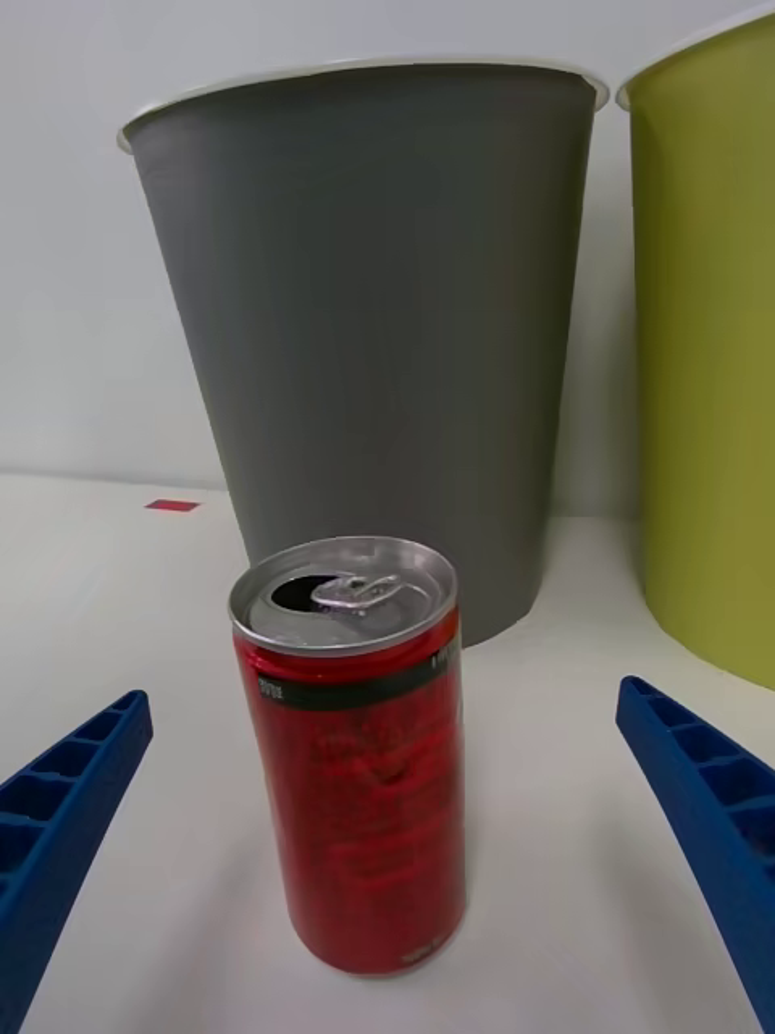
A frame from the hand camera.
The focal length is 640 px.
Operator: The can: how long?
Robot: 112 millimeters
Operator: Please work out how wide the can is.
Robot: 47 millimeters
